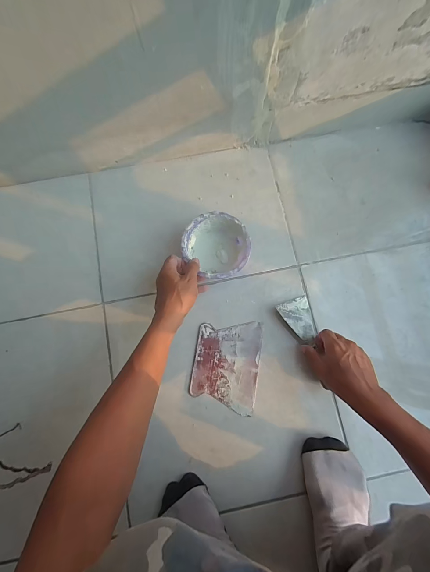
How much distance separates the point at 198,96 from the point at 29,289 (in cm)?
47.6

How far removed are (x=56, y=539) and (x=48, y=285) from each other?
16.11 inches

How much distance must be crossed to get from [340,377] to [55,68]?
613mm

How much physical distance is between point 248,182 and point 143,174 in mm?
230

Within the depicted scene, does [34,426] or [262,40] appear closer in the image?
[262,40]

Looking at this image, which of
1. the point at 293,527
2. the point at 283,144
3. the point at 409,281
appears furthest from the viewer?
the point at 283,144

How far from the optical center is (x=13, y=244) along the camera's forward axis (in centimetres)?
52.1

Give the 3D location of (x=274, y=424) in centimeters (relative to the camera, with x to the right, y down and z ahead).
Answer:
(10.9, 25.4, 47.1)

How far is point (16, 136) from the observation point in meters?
0.447

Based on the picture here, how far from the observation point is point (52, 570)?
0.710ft

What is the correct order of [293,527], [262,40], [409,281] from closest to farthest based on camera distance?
[262,40]
[293,527]
[409,281]

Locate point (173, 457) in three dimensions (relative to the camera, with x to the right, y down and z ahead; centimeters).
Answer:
(-7.4, 30.5, 45.8)

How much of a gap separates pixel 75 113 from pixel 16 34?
11.6 centimetres

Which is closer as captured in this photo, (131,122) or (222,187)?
(131,122)

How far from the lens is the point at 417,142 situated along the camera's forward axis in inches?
22.80

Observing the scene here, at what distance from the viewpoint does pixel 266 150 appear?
1.896ft

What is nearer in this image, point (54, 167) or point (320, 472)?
point (320, 472)

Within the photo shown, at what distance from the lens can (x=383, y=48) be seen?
16.15 inches

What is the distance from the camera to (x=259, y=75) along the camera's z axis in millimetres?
417

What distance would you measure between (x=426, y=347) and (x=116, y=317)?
61.9 centimetres

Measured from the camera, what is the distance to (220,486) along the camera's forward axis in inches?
17.64

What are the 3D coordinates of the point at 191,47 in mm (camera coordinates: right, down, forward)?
(-32, -333, 360)

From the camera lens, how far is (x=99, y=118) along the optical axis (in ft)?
1.490
